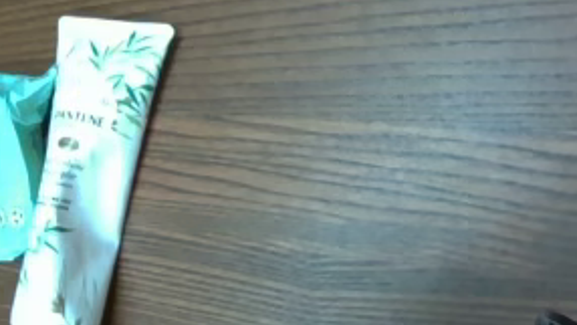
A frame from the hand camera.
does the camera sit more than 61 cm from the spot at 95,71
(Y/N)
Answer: N
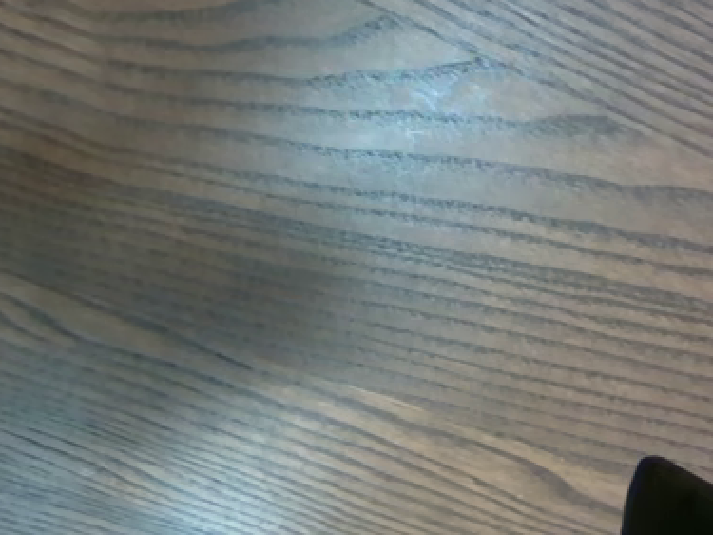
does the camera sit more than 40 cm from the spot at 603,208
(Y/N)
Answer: N
